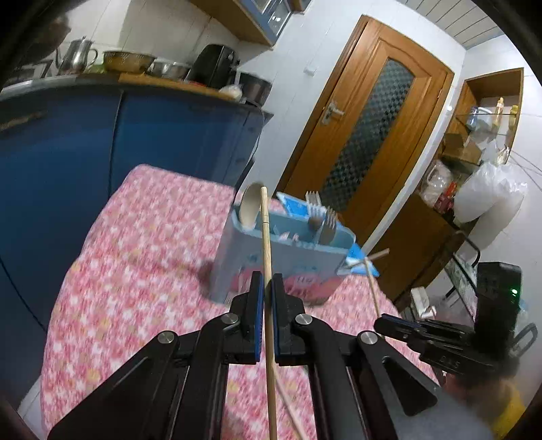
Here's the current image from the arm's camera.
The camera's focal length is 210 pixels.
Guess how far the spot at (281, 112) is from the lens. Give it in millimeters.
1382 millimeters

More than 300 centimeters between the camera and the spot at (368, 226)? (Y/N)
N

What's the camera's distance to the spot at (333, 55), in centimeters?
108.7 centimeters

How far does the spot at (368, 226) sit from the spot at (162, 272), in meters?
1.608 meters

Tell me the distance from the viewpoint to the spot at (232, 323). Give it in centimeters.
7.6 centimeters

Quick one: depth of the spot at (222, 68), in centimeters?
84.3 centimeters

